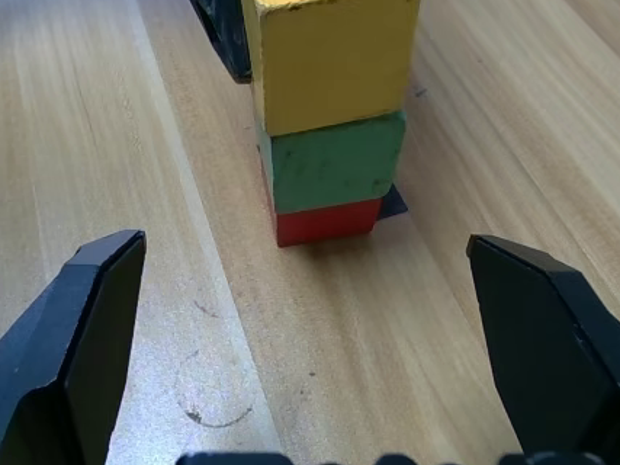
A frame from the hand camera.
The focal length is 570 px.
**When you look at this photo, can you tell me which of the two, the green block near (x=333, y=162) or the red block near (x=325, y=224), is positioned farther away from the camera that took it? Tell me briefly.**
Farther: the red block

**Compute the depth of pixel (x=582, y=419) in camera coordinates. Tell me briefly.**
Estimated at 0.086m.

**Is pixel (x=84, y=265) farther from the camera than pixel (x=3, y=71), or is it the other way around? Answer in a sentence.**
I think pixel (x=3, y=71).

